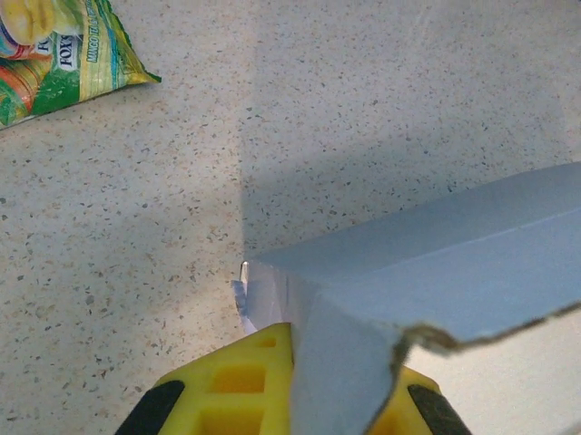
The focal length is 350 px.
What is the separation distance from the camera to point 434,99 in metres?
0.317

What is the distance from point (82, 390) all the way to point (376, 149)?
24.1cm

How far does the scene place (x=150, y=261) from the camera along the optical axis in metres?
0.204

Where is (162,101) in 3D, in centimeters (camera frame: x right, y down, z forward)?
(-9.6, -8.7, 26.3)

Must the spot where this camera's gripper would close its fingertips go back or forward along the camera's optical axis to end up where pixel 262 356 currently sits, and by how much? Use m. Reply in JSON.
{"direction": "back", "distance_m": 0.020}

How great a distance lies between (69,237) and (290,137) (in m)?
0.161

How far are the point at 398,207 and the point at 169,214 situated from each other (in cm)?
15.6

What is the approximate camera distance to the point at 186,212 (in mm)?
223

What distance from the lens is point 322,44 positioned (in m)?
0.328

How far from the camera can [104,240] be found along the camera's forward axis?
0.675 feet

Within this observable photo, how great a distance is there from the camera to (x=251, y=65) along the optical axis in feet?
0.978

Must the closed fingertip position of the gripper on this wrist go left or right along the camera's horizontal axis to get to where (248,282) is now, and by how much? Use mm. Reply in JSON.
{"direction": "left", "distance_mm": 25}

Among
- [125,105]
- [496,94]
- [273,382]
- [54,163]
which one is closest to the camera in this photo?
[273,382]

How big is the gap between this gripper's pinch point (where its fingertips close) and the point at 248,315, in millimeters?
101

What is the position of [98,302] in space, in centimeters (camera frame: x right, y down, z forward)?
(-10.3, 4.6, 18.9)

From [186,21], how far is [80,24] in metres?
0.101

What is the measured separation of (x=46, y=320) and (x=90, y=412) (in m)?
0.053

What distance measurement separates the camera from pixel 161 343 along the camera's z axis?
184mm

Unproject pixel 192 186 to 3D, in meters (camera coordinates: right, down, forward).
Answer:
(-0.065, -0.020, 0.233)

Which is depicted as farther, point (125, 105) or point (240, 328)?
point (125, 105)

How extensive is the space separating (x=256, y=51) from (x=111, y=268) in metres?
0.218

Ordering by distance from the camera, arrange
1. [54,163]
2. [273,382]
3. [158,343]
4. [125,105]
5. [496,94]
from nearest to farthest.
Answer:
[273,382] < [158,343] < [54,163] < [125,105] < [496,94]

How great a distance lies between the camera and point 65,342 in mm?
177

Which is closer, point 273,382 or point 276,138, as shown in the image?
point 273,382

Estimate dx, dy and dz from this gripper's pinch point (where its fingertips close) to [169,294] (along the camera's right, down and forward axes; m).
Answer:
(-0.069, 0.009, 0.104)

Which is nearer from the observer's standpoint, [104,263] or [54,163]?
[104,263]

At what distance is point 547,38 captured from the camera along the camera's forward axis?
0.405 m
